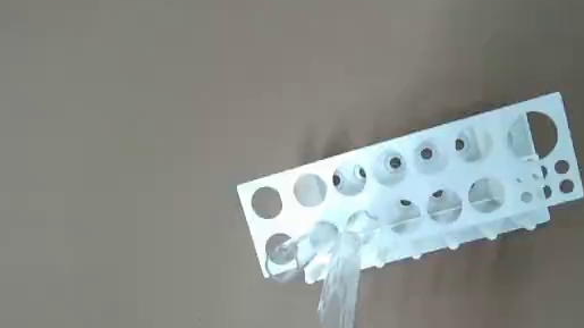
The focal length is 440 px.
> The white rack is how far from the camera?
1) 11.4 inches 2) 2.9 inches 3) 1.4 inches 4) 5.7 inches
1
> What would a ruler say the white rack is, lengthwise?
1) 8.7 inches 2) 5.5 inches
1
